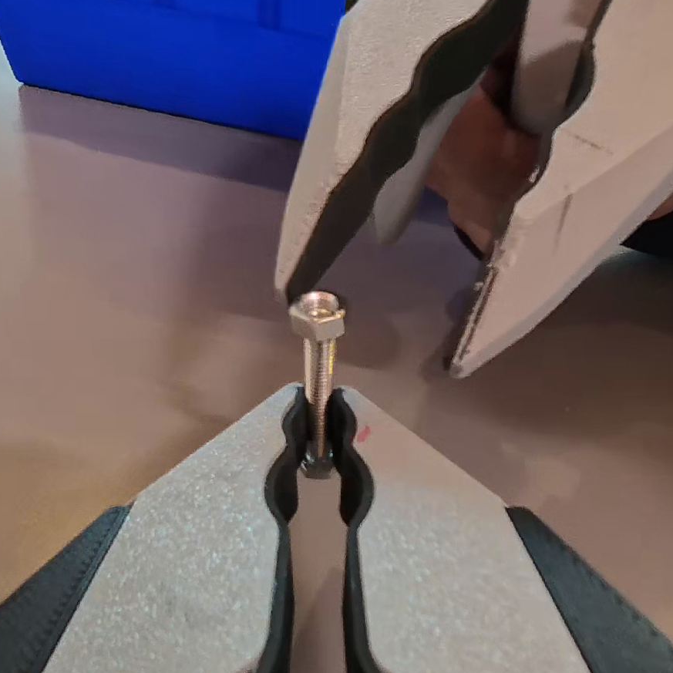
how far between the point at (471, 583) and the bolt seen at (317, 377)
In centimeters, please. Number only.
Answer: 5.5
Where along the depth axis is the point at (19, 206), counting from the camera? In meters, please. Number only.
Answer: 0.279
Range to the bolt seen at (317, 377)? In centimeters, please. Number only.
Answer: 12.2
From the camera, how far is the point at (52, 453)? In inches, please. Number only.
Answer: 7.7
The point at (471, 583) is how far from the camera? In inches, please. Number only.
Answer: 3.1
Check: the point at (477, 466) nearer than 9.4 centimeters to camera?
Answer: No.
